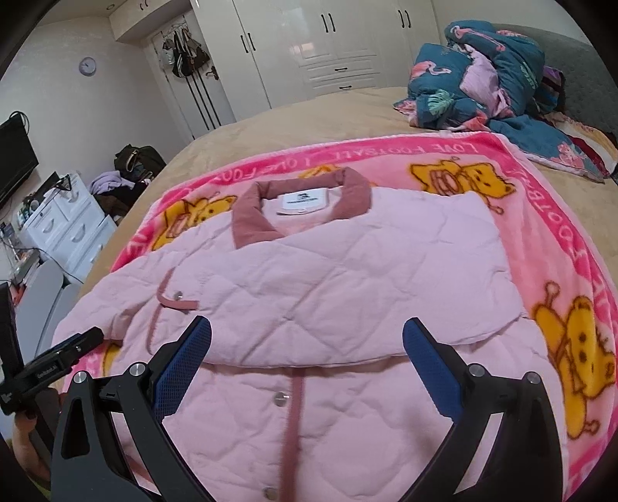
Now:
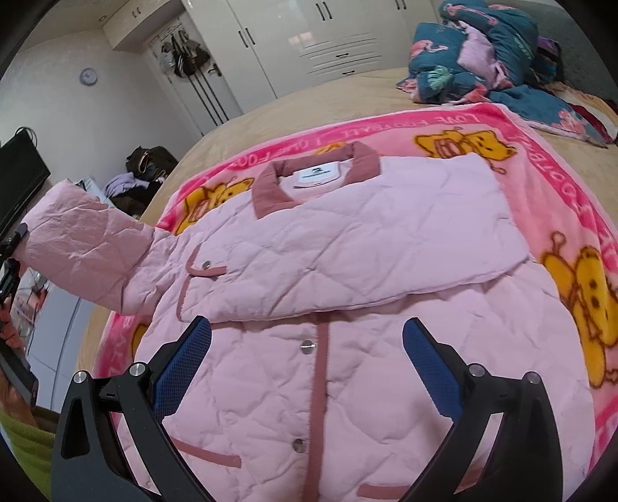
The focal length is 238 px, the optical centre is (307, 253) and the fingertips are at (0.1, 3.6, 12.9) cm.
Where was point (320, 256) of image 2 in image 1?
[298, 306]
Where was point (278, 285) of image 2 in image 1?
[251, 334]
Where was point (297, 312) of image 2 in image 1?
[271, 365]
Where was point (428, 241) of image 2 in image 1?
[417, 297]
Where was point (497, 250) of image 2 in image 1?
[490, 310]
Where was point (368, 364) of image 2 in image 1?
[343, 424]
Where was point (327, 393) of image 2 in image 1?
[299, 448]
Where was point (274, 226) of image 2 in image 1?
[252, 262]
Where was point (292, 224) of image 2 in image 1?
[271, 262]
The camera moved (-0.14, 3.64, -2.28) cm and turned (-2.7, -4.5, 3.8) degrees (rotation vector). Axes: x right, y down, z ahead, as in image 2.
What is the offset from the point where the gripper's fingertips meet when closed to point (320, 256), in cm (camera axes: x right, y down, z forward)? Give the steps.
Match in image 1: (298, 306)
Lens distortion: small
With the camera's turn undone = (298, 306) rotated by (2.7, 4.5, -3.8) degrees = (320, 294)
Disparity in y = 294 − 256 = 38 px
Pixels from centre = 294 − 253 = 41 px
Depth = (focal length × move down − pixels from centre × move ahead) ÷ disparity = (238 × 3.64 − 41 × (-2.28)) ÷ 38 = (866.32 − (-93.48)) ÷ 38 = 959.8 ÷ 38 = 25.3 cm
Right of the camera = (x − centre x) × depth ÷ focal length = (320 − 307) × 25.3 ÷ 238 = 1.4 cm
Down from the camera = (y − centre y) × depth ÷ focal length = (256 − 253) × 25.3 ÷ 238 = 0.3 cm
From the fingertips = (right, down, depth) − fingertips = (1.4, 0.3, 25.3) − (0.1, 3.6, 12.9) = (1.3, -3.3, 12.4) cm
Is that point where the fingertips would close? no
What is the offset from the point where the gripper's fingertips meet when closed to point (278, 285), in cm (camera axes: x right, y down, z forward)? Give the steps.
Match in image 1: (251, 334)
Lens distortion: too large to triangulate
Depth ≈ 24.1 cm
Right of the camera = (x − centre x) × depth ÷ focal length = (278 − 307) × 24.1 ÷ 238 = -2.9 cm
Down from the camera = (y − centre y) × depth ÷ focal length = (285 − 253) × 24.1 ÷ 238 = 3.2 cm
From the fingertips = (right, down, depth) − fingertips = (-2.9, 3.2, 24.1) − (0.1, 3.6, 12.9) = (-3.0, -0.4, 11.2) cm
Is that point where the fingertips would close? no
